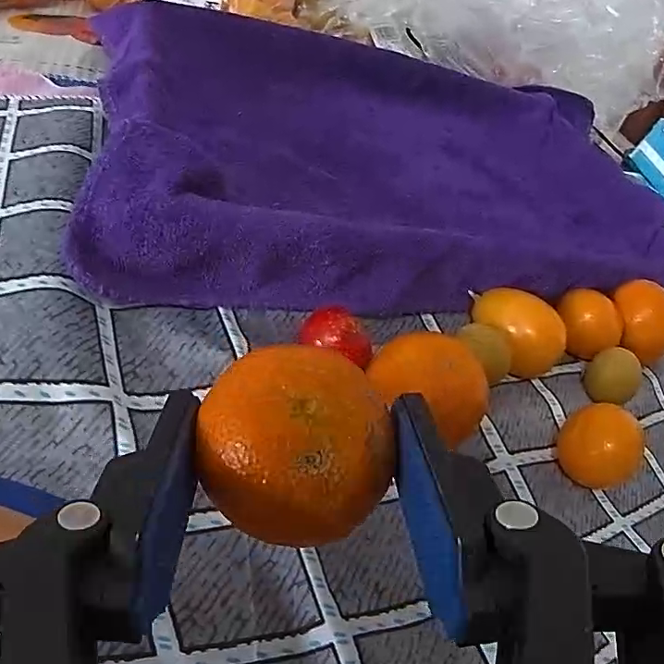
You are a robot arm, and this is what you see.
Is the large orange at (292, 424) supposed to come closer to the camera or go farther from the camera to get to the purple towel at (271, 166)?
farther
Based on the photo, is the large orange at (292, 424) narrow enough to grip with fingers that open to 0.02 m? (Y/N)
N
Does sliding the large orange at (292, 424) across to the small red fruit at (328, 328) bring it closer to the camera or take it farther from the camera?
farther
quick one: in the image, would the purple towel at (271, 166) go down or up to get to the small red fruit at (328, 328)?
down
